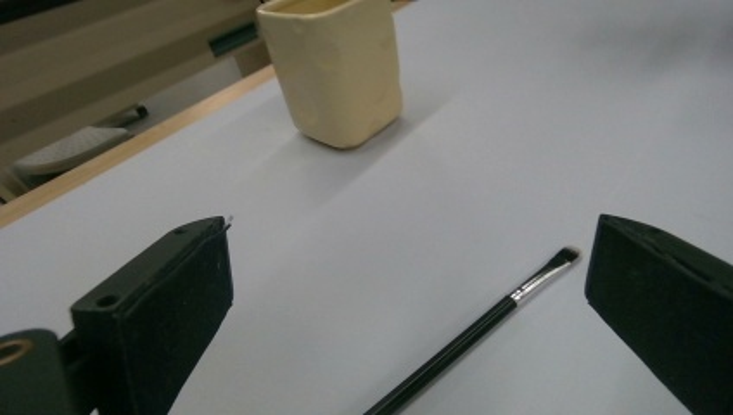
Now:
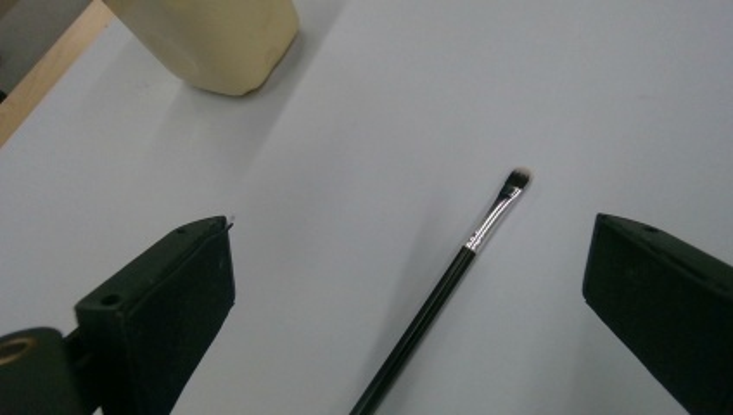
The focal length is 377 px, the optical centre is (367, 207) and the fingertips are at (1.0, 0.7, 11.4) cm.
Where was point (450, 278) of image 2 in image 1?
[488, 318]
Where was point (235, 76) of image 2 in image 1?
[342, 131]
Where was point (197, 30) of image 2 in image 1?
[330, 87]
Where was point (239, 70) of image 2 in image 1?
[347, 127]
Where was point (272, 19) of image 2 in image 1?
[383, 100]
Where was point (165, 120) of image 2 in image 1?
[273, 154]
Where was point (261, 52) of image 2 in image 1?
[368, 120]
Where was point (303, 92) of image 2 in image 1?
[391, 157]
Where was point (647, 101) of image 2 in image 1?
[702, 218]
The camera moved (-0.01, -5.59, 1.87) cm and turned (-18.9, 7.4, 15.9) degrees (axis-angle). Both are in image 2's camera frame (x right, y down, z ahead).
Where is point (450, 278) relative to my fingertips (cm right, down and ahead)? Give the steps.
Same point in image 1: (488, 318)
Lens distortion: small
With the camera's turn undone = (488, 318) rotated by (18.9, -7.4, -15.9) degrees = (441, 162)
Disparity in y = 162 - 278 = -116 px
Pixels from centre = 162 - 207 = -45 px
Depth = (focal length · move down - pixels from centre · move ahead) / disparity = (377 · (-5.59) - (-45) · 1.87) / (-116) = (-2107.43 - (-84.15)) / (-116) = -2023.28 / (-116) = 17.4 cm
Right of the camera = (x - centre x) · depth / focal length = (450 - 367) · 17.4 / 377 = 3.8 cm
Down from the camera = (y - centre y) · depth / focal length = (278 - 207) · 17.4 / 377 = 3.3 cm
Offset = (right, down, depth) - fingertips = (3.8, 3.3, 17.4) - (1.0, 0.7, 11.4) = (2.8, 2.6, 6.0) cm
Between the fingers? no
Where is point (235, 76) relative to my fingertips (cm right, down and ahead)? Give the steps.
Same point in image 1: (342, 131)
Lens distortion: small
With the camera's turn undone = (342, 131) rotated by (18.9, -7.4, -15.9) degrees = (244, 4)
Disparity in y = 4 - 76 = -72 px
Pixels from centre = 4 - 207 = -203 px
Depth = (focal length · move down - pixels from centre · move ahead) / disparity = (377 · (-5.59) - (-203) · 1.87) / (-72) = (-2107.43 - (-379.61)) / (-72) = -1727.82 / (-72) = 24.0 cm
Right of the camera = (x - centre x) · depth / focal length = (235 - 367) · 24.0 / 377 = -8.4 cm
Down from the camera = (y - centre y) · depth / focal length = (76 - 207) · 24.0 / 377 = -8.3 cm
Offset = (right, down, depth) - fingertips = (-8.4, -8.3, 24.0) - (1.0, 0.7, 11.4) = (-9.4, -9.0, 12.6) cm
Between the fingers? no
